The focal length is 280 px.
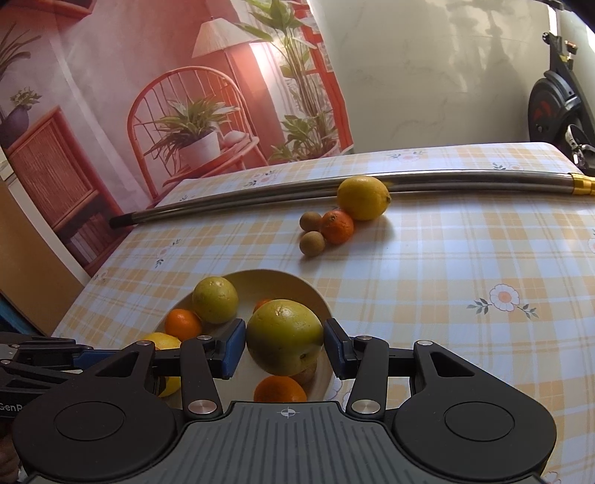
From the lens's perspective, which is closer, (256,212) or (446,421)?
(446,421)

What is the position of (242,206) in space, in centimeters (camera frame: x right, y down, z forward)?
(-7.3, -9.1, 45.9)

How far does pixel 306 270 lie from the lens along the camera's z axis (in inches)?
11.89

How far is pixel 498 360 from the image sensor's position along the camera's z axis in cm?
15.4

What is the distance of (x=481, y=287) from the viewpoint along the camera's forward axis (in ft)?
0.67

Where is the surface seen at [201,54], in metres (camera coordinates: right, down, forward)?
(-0.267, -0.655, 0.672)

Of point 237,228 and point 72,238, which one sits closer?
point 237,228

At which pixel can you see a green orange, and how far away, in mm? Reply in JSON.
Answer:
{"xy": [285, 337], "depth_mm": 130}

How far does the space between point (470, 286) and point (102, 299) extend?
0.53 meters

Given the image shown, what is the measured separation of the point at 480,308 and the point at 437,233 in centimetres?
10.5

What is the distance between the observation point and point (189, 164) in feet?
2.65

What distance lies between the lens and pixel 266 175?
53.2 centimetres

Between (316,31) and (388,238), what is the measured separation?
1.11 m

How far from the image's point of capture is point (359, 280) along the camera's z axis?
10.52 inches

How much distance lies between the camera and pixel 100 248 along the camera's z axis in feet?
2.30

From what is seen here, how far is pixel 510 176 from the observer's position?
255mm

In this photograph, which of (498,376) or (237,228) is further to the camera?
(237,228)

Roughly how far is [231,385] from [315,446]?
202 mm
